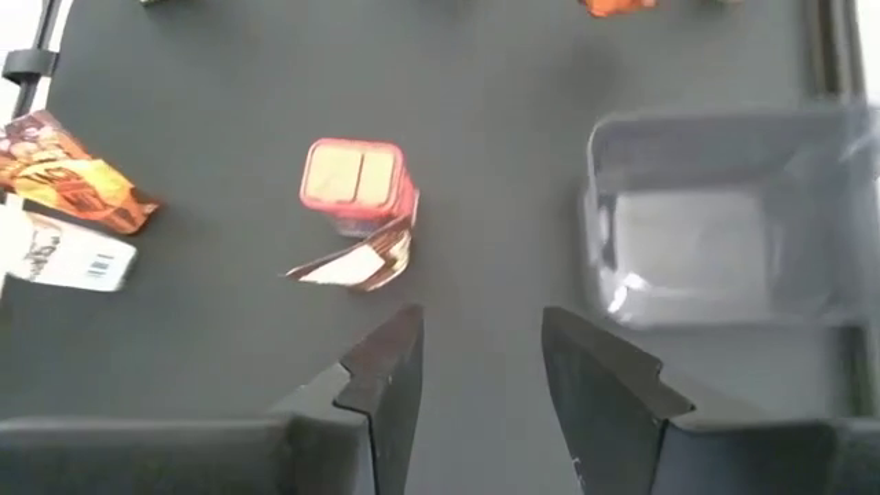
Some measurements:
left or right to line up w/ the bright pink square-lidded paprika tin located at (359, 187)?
left
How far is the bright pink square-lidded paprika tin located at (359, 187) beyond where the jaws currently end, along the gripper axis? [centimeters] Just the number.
19.6
